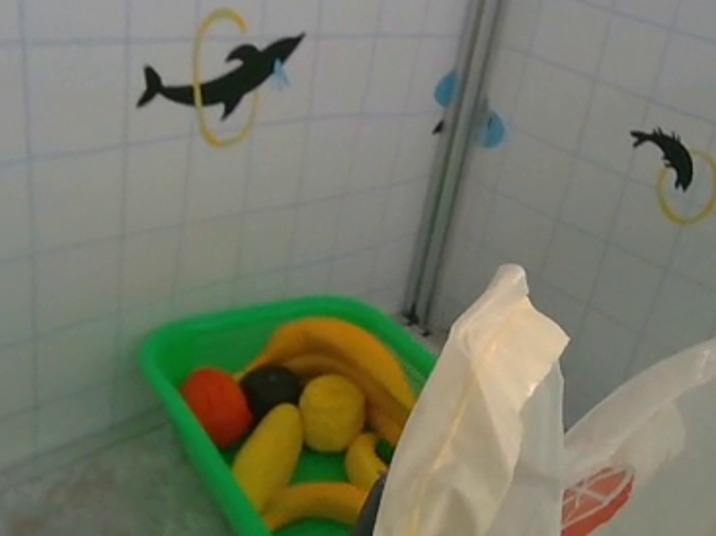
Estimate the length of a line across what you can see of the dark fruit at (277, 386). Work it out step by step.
Actual size ≈ 5.5 cm
Opposite edges: (245, 399), (298, 378)
Size in the image = sqrt((298 - 245)^2 + (399 - 378)^2) = 57 px
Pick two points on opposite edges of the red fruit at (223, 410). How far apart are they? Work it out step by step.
Actual size ≈ 7.5 cm
Opposite edges: (197, 371), (242, 438)
Size in the image = sqrt((242 - 197)^2 + (438 - 371)^2) = 81 px
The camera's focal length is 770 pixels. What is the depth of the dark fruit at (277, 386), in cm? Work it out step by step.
Depth = focal length * actual size / size in the image = 770 * 5.5 / 57 = 74.3 cm
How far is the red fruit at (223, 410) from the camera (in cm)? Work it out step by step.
Depth = focal length * actual size / size in the image = 770 * 7.5 / 81 = 71.3 cm
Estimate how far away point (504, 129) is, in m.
0.940
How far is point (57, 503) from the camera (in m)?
0.647
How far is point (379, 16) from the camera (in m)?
0.805
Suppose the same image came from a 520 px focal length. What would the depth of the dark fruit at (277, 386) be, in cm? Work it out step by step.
Depth = focal length * actual size / size in the image = 520 * 5.5 / 57 = 50.2 cm
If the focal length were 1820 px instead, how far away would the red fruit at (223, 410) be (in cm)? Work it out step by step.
Depth = focal length * actual size / size in the image = 1820 * 7.5 / 81 = 168.5 cm
